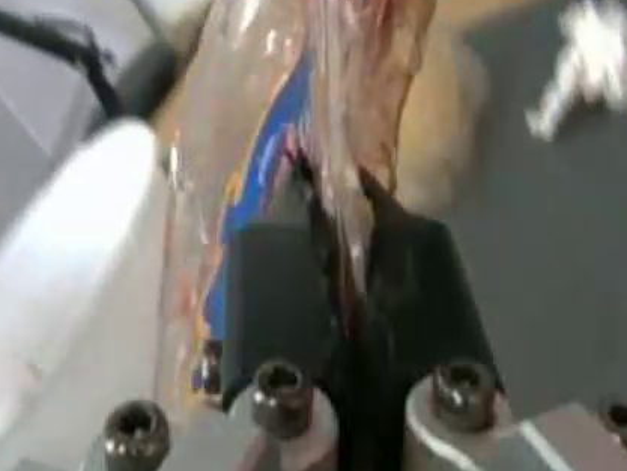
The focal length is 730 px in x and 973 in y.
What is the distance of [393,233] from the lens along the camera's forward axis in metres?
0.126

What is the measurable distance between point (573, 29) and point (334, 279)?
0.309 metres

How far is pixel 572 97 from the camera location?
391mm

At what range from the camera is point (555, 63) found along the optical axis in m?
0.430

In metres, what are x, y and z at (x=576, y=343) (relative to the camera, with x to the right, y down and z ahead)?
(0.112, 0.035, 0.324)

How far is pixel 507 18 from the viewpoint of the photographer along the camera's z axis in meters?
0.487

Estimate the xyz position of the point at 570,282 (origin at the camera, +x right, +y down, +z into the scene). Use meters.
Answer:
(0.116, 0.016, 0.344)

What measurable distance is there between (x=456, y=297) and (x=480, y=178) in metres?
0.312

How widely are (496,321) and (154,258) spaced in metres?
0.198

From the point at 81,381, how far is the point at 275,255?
31.2 cm

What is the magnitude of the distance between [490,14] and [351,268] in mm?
415

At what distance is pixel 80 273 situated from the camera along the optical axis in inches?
22.99

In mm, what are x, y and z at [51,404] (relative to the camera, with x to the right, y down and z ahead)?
(-145, 70, 397)

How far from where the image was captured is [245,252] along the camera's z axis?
0.123 m

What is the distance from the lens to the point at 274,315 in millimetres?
112

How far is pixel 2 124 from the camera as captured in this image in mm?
1286

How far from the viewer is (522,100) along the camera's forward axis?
43.2cm

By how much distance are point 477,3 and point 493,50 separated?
5.7 centimetres
